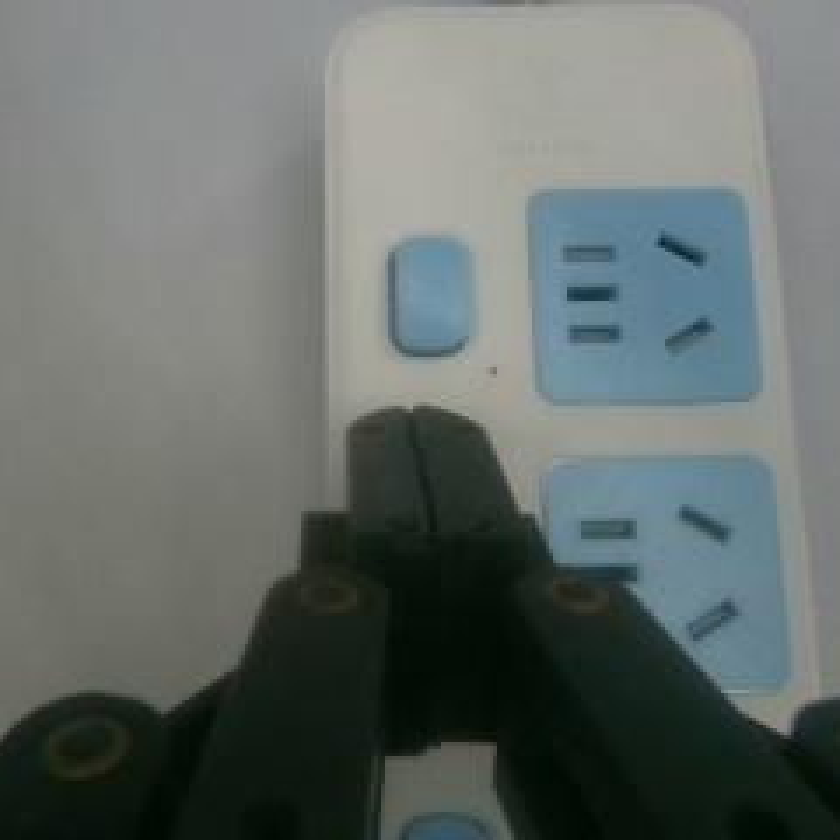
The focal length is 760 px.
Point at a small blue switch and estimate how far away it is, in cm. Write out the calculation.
Pixel: (428, 260)
Edge pixels: (430, 236), (430, 355)
Size in the image = 355 - 236 = 119 px
Physical size: about 1.9 cm
Depth = focal length * physical size / size in the image = 760 * 1.9 / 119 = 12.1 cm
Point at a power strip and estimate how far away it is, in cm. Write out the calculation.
Pixel: (558, 285)
Edge pixels: (332, 372), (786, 364)
Size in the image = sqrt((786 - 332)^2 + (372 - 364)^2) = 454 px
Physical size: about 6.9 cm
Depth = focal length * physical size / size in the image = 760 * 6.9 / 454 = 11.6 cm
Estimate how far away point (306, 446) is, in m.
0.144
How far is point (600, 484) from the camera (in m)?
0.113
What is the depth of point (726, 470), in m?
0.113
